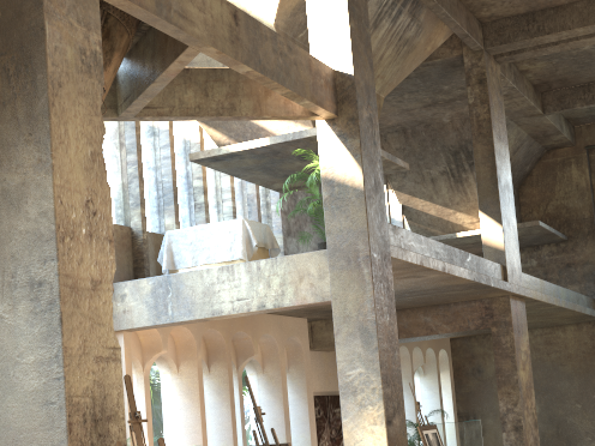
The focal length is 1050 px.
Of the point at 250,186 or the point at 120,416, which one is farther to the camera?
the point at 250,186

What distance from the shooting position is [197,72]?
45.4ft

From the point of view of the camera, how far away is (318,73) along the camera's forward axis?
13.8m

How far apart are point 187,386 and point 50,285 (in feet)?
34.7

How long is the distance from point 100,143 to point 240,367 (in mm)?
11953

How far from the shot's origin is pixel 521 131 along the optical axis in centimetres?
2722

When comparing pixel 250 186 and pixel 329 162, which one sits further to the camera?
pixel 250 186

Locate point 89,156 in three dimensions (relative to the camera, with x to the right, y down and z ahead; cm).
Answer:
(-146, -46, 769)

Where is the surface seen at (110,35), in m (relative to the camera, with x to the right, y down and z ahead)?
(-1.88, -1.90, 11.19)

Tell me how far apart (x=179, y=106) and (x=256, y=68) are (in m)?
1.84

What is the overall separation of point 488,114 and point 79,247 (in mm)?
14645

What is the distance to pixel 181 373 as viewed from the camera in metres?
17.6

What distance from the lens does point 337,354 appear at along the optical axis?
13672 millimetres

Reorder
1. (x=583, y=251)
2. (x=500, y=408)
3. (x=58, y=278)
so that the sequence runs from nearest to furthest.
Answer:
(x=58, y=278), (x=500, y=408), (x=583, y=251)

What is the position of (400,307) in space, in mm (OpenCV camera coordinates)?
(2033, 1676, 20755)

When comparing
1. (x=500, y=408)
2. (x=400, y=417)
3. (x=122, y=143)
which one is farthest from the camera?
(x=500, y=408)

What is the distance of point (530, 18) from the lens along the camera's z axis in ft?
68.1

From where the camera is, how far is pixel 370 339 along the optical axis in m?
13.5

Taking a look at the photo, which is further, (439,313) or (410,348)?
(410,348)

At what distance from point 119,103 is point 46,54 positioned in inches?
239

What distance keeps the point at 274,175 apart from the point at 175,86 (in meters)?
5.47

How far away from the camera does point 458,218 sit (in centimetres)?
2778

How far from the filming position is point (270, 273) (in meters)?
14.7
